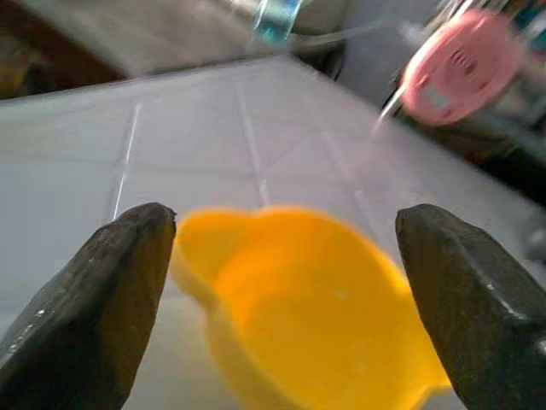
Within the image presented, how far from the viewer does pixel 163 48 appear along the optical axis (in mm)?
456

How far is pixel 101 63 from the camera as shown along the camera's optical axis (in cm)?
42.9

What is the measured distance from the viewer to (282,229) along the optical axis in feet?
0.594

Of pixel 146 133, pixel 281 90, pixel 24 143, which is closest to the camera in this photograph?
pixel 24 143

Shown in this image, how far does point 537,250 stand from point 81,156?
0.481m

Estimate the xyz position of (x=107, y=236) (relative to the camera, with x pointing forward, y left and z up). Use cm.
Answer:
(7.2, 3.5, -0.8)

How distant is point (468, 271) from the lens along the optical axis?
66mm

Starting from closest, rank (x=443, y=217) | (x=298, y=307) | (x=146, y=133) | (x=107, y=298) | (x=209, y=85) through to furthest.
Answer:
(x=107, y=298) → (x=443, y=217) → (x=298, y=307) → (x=146, y=133) → (x=209, y=85)

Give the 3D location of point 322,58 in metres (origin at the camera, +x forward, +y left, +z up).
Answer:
(0.742, -0.109, 0.302)

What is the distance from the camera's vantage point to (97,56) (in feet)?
1.397

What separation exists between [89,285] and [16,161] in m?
0.211

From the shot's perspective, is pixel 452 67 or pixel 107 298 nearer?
pixel 107 298

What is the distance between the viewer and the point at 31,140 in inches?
9.46

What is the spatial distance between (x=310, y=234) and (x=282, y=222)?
0.020m

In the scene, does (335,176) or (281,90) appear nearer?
(335,176)

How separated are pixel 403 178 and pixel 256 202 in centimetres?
22.9

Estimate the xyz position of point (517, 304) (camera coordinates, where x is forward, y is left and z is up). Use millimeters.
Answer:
(58, -42, -18)

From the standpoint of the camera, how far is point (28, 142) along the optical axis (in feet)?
0.779

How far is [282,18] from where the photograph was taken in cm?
64.2

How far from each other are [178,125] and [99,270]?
11.09 inches

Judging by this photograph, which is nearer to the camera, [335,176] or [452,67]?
[335,176]

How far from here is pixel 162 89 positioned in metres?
0.372

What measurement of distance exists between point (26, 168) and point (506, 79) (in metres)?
0.545
